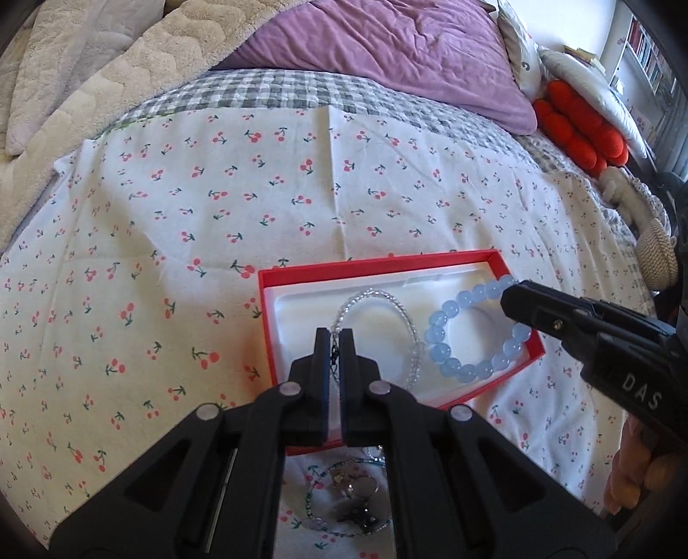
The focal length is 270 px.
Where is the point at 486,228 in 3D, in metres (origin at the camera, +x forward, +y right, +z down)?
(0.251, 0.168, -0.047)

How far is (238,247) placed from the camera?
192 millimetres

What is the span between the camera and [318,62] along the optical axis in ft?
1.207

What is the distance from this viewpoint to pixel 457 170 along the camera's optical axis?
294 millimetres

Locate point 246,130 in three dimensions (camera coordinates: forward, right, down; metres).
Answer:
(0.238, -0.090, -0.146)

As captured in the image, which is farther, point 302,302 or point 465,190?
point 465,190

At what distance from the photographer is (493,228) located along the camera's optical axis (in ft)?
0.830

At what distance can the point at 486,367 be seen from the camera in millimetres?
127

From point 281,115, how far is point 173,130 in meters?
0.123

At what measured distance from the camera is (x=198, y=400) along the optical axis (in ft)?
0.437

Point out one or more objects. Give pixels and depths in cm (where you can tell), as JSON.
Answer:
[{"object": "red box", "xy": [267, 310], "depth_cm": 13.1}, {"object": "clear bead strand", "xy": [387, 297]}, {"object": "pale blue bead bracelet", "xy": [449, 308]}, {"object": "purple pillow", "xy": [387, 56], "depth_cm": 38.5}]

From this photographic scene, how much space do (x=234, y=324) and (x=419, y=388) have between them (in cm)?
12.2

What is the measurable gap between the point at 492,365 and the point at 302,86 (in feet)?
1.238

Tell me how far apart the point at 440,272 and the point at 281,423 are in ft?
0.482

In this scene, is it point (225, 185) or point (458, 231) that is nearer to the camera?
point (225, 185)

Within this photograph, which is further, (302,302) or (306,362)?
(302,302)

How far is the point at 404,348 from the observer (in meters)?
0.147

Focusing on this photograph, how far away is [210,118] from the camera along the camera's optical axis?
23.1cm
